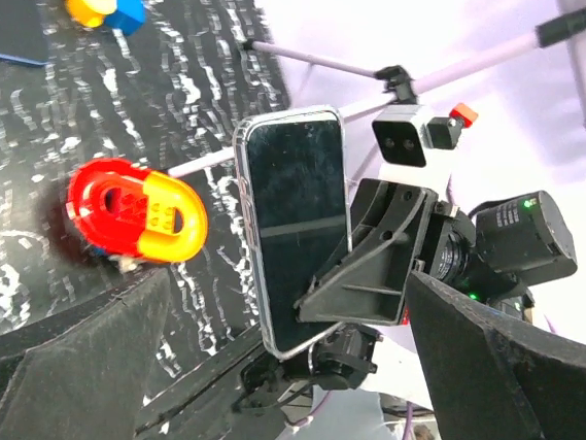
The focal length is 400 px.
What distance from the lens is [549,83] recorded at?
1.873ft

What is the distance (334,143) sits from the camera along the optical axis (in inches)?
9.48

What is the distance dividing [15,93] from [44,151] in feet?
0.196

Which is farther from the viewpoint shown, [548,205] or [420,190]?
[548,205]

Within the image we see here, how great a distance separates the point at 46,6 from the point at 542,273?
1.790 feet

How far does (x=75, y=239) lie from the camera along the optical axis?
402 millimetres

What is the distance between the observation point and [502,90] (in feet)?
1.985

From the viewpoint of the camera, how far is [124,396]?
108mm

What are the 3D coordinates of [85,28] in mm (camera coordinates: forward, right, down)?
(462, -237, -219)

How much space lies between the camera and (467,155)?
0.660 m

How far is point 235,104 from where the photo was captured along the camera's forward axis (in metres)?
0.651

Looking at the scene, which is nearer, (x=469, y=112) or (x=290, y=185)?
(x=290, y=185)

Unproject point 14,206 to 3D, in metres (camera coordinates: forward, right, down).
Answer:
(0.364, -0.254, -0.012)

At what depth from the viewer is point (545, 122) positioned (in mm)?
587

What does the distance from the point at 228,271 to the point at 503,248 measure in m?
0.360

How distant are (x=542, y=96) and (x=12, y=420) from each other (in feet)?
2.259

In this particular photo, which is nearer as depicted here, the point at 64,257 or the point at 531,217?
the point at 531,217

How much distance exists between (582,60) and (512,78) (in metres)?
0.144

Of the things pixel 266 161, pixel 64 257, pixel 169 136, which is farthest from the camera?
pixel 169 136

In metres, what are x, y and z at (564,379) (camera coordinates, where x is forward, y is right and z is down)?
(0.063, 0.044, 0.026)

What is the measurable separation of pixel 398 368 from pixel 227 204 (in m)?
0.324

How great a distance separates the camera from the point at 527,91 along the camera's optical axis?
587 millimetres

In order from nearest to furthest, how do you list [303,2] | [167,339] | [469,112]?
[469,112], [167,339], [303,2]
